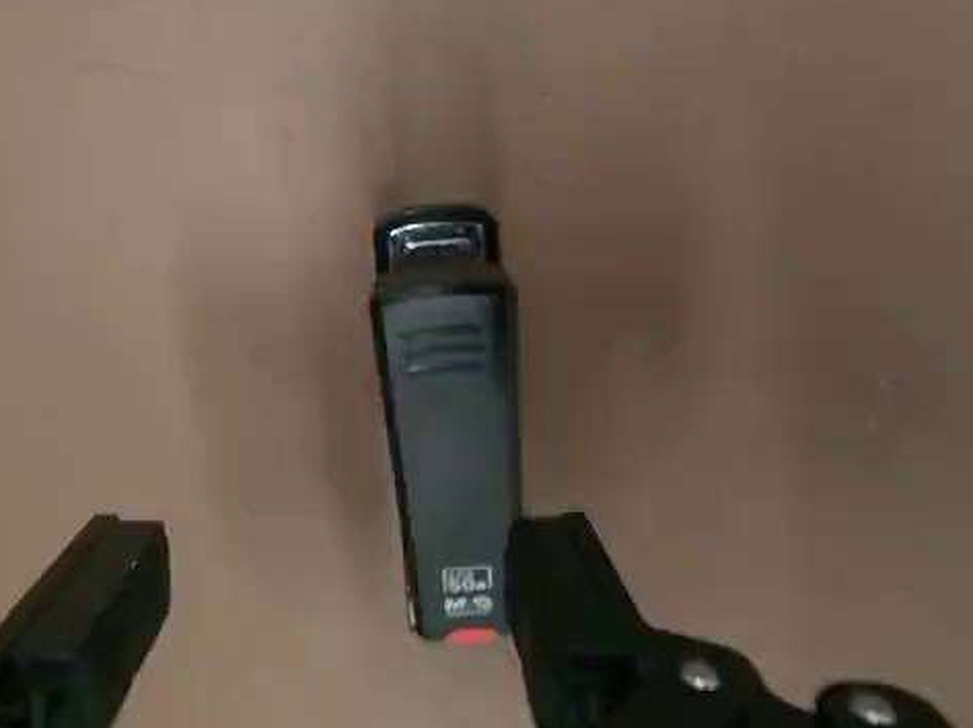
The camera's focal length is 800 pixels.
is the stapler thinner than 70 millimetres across Yep.
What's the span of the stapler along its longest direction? It measures roughly 123 millimetres.
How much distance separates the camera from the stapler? 190 millimetres or so.
